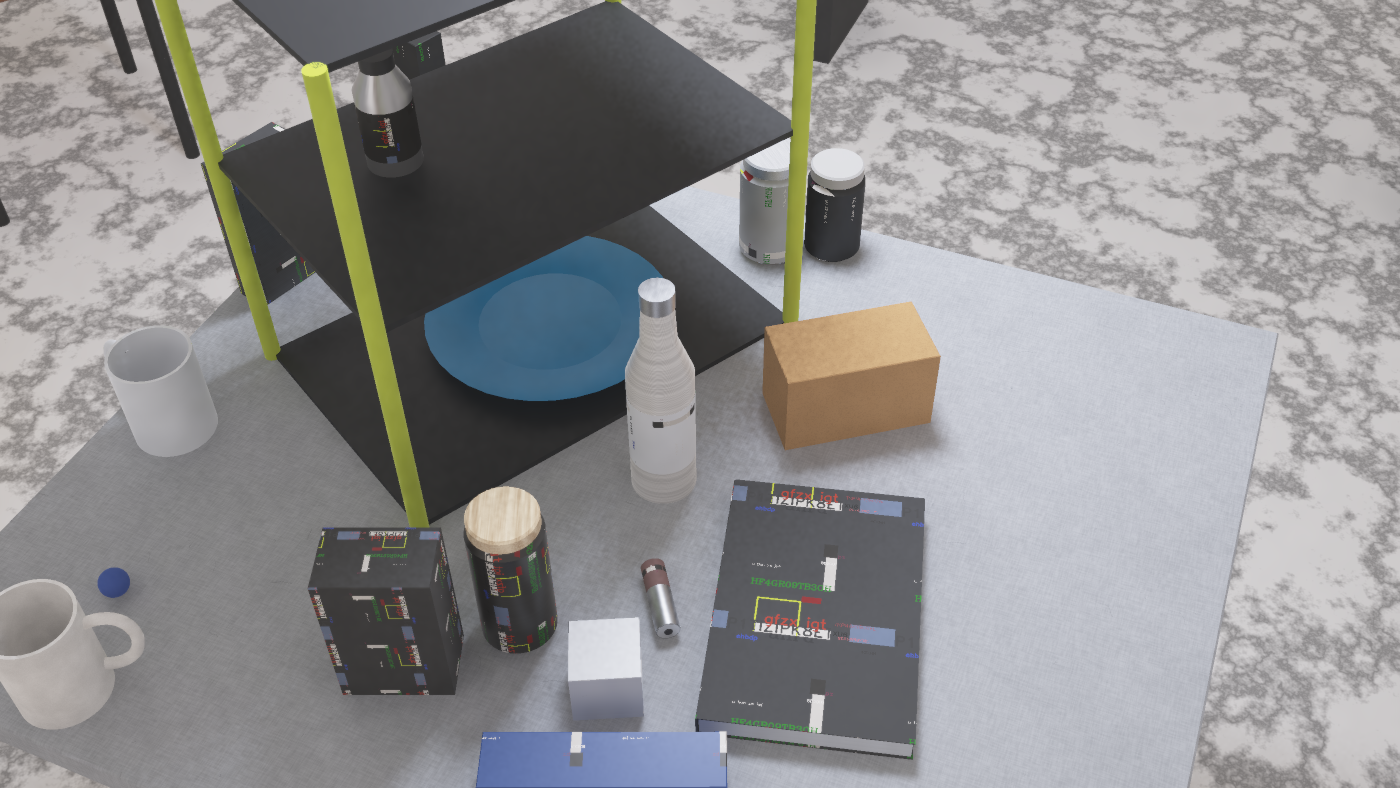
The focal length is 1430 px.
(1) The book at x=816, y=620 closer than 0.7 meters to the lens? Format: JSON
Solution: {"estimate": false}
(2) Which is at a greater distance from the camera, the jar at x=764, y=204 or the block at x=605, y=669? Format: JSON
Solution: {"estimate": "jar"}
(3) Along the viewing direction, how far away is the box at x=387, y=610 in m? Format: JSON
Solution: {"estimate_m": 1.08}
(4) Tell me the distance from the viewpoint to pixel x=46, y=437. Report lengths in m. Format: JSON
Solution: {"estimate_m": 2.36}
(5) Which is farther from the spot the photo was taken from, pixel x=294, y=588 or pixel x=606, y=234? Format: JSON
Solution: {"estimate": "pixel x=606, y=234"}
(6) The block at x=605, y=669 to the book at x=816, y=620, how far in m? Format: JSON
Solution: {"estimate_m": 0.19}
